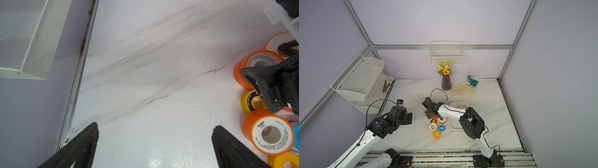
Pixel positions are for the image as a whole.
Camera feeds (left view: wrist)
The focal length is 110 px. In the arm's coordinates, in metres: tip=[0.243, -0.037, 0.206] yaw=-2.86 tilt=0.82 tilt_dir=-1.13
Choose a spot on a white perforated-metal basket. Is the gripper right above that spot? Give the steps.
White perforated-metal basket: pixel (26, 20)
Spot straight below the gripper: (172, 118)
Gap right in the image ~ -0.186 m
Gap up in the image ~ 0.126 m
Image right, in the arm's axes = (cos(yaw), sin(yaw)) = (cos(-2.86), sin(-2.86)) = (-0.961, -0.278)
Image up, in the arm's axes = (-sin(yaw), cos(yaw)) = (0.278, -0.961)
Move = gap right * image right + gap up * image up = -0.186 * (-0.961, -0.278) + 0.126 * (0.278, -0.961) = (0.214, -0.069) m
Target = tip + move = (0.243, -0.037) + (0.214, -0.069) = (0.457, -0.106) m
Length of the move = sqrt(0.214**2 + (-0.069)**2) = 0.225 m
Lined up (within 0.02 m)? 0.225 >= 0.02, so no
